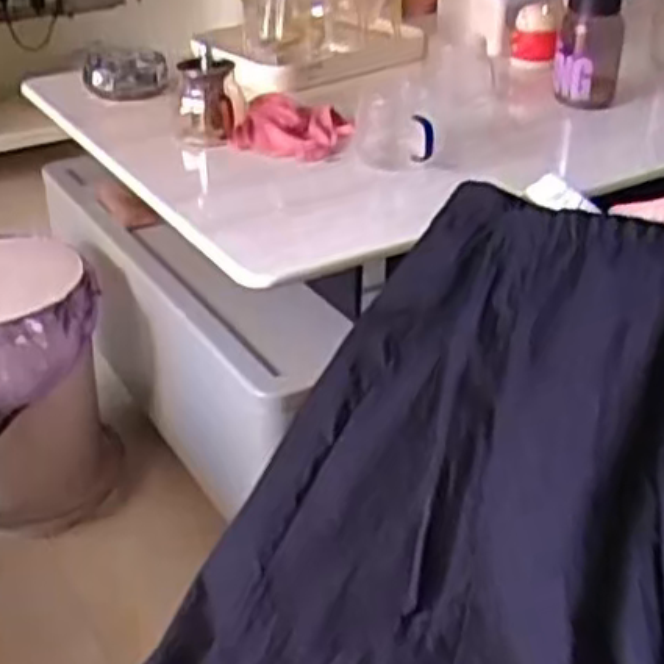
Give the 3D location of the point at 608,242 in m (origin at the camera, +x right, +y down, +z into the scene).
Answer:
(0.166, -0.054, 0.600)

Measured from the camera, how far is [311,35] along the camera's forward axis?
1.742m

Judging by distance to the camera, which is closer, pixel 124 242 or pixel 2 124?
pixel 124 242

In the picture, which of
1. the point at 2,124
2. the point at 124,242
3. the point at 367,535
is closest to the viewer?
the point at 367,535

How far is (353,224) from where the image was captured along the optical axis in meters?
1.092

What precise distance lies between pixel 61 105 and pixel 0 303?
36.3cm

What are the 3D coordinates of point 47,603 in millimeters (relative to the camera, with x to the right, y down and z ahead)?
(-373, 356, 1307)

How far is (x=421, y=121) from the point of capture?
3.836 ft

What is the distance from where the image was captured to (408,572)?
0.539 meters

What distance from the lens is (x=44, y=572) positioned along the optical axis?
1.299m

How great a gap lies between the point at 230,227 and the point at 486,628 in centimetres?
64.9

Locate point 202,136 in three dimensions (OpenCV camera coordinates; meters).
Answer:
(-0.174, -0.263, 1.309)

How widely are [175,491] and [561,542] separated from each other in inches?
36.22

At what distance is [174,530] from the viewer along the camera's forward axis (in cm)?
136.5

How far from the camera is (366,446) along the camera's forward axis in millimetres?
579

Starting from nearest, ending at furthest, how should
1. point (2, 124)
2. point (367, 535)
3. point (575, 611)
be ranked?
point (575, 611)
point (367, 535)
point (2, 124)

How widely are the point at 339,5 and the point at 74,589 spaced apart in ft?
3.270

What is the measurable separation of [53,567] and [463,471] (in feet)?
2.946

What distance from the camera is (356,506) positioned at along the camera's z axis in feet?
1.851

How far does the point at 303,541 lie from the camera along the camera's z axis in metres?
0.564

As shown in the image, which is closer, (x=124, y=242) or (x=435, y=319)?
(x=435, y=319)

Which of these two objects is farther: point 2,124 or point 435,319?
point 2,124

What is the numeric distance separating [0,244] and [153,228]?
0.692 feet
